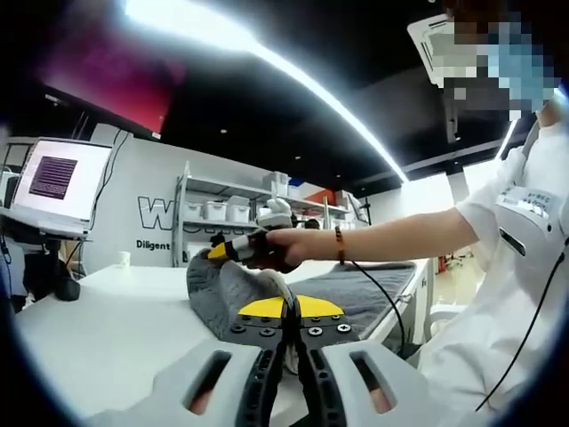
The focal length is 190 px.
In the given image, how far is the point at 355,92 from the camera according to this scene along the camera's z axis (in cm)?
219.9

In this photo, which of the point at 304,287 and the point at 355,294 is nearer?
the point at 355,294

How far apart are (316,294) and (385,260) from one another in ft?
0.558

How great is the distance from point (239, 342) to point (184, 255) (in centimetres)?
265.8

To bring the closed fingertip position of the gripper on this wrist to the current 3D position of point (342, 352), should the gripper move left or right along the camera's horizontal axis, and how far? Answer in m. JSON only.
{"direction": "right", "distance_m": 0.022}

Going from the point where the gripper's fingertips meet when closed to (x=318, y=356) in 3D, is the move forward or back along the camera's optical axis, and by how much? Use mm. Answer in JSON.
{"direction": "back", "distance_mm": 70}

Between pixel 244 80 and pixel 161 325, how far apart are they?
97.35 inches

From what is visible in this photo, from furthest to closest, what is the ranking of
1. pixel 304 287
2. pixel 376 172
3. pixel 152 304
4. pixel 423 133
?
pixel 376 172 > pixel 423 133 > pixel 304 287 > pixel 152 304

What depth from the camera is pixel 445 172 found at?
408.8cm

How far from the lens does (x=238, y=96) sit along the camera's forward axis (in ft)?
6.850

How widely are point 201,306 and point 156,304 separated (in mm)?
109

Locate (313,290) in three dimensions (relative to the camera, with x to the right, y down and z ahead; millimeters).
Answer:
(60, 180, 411)

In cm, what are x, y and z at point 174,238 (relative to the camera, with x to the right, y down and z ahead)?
(-164.8, 37.4, 237.0)

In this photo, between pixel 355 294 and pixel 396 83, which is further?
pixel 396 83

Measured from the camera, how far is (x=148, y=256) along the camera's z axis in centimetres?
209.9

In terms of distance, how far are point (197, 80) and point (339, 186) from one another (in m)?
4.446

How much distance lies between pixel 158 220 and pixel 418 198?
6.326 m

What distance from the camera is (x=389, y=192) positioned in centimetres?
540.3

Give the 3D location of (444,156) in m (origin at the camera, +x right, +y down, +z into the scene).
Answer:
(4.261, -1.544, 3.586)

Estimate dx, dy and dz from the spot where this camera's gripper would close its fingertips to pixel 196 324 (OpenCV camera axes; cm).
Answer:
(-12.4, 10.3, 7.9)

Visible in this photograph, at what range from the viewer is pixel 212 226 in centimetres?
278.5

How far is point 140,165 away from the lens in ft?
7.033

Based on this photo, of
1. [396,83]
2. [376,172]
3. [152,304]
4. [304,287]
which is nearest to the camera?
[152,304]

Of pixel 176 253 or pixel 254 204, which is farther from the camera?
pixel 254 204

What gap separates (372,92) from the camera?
2158 mm

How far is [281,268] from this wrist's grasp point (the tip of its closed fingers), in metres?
0.232

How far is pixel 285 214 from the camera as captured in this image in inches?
15.11
